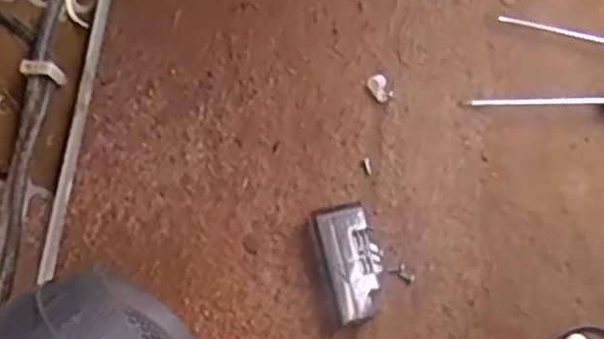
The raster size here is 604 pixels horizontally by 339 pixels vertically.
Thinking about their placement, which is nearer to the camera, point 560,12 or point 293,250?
point 293,250

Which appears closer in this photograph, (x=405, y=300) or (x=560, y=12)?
(x=405, y=300)

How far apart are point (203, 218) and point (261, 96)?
0.407 ft

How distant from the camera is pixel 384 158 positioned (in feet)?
2.260

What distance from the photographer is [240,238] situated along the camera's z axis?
680mm

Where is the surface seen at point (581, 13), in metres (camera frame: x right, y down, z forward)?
(0.292, -0.164, 0.747)

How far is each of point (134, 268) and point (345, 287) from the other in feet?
0.636

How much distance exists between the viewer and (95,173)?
0.710 metres

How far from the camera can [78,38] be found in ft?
1.300

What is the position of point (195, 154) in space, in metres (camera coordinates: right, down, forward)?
(-0.095, -0.014, 0.701)

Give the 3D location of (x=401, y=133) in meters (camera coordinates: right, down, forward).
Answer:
(0.094, -0.034, 0.694)

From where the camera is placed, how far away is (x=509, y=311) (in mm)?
681

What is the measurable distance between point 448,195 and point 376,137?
87mm

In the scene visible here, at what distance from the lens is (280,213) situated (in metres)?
0.681

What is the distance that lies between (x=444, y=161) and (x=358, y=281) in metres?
0.146

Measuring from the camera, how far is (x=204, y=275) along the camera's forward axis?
2.230 feet

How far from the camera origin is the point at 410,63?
0.706m

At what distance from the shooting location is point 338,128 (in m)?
0.695

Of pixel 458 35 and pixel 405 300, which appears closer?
pixel 405 300

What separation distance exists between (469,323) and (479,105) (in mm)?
206

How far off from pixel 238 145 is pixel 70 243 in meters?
0.171
